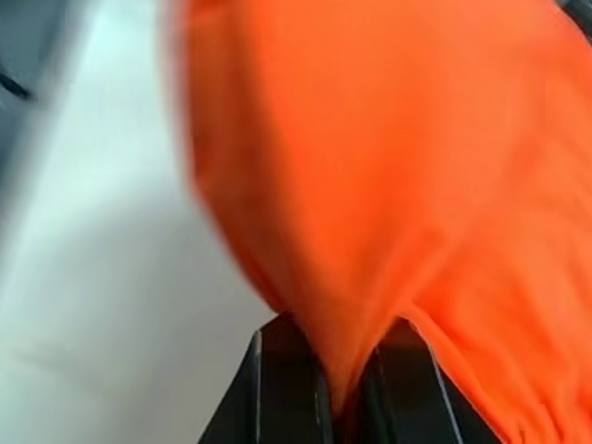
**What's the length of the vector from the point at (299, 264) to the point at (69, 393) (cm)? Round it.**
13 cm.

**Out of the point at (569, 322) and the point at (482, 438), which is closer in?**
The point at (482, 438).

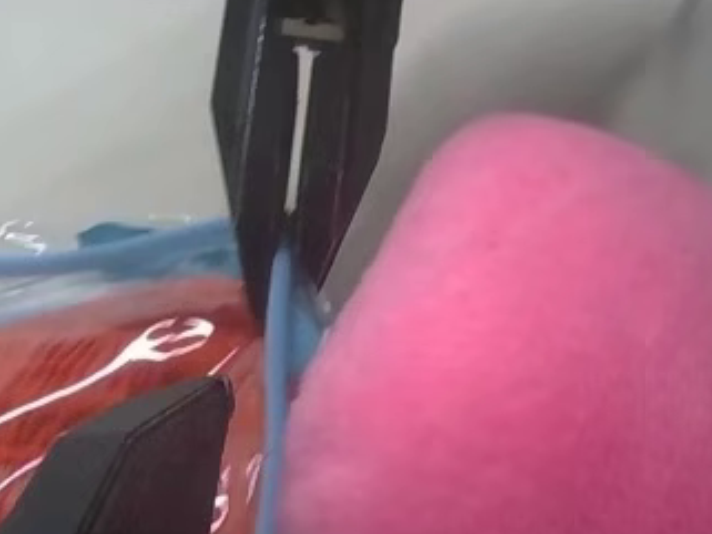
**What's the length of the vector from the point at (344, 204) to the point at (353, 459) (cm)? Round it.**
10 cm.

